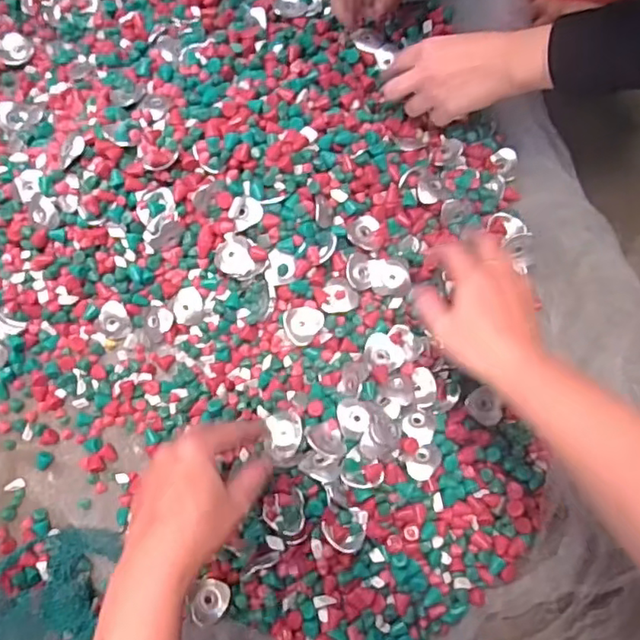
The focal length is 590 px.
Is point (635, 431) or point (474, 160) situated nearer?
point (635, 431)

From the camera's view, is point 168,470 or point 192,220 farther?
point 192,220

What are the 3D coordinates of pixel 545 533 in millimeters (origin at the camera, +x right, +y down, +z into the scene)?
(188, 179, 502)

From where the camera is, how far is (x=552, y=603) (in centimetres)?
48.3

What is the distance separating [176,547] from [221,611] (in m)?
0.166

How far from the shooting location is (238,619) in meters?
0.489

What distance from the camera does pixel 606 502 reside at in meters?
0.341

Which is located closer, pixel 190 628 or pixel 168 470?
pixel 168 470

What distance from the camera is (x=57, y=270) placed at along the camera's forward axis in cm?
55.8

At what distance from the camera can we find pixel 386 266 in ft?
1.853

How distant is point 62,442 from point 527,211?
1.628ft

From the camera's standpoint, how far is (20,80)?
634mm

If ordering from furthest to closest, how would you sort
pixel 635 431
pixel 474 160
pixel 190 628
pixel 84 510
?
pixel 474 160
pixel 84 510
pixel 190 628
pixel 635 431

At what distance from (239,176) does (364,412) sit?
0.244 m

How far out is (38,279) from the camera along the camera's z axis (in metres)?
0.557

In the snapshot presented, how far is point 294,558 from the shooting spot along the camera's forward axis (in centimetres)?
49.5

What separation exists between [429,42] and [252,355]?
0.326m

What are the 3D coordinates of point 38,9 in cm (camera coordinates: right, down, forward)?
(-30.8, -33.9, 64.3)

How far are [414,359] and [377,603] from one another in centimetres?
20.9

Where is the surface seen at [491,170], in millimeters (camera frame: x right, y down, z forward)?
(173, -151, 606)

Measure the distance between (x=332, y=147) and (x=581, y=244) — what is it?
0.245 m

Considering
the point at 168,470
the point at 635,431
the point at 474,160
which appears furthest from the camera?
the point at 474,160

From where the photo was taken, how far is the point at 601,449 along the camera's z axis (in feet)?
1.115
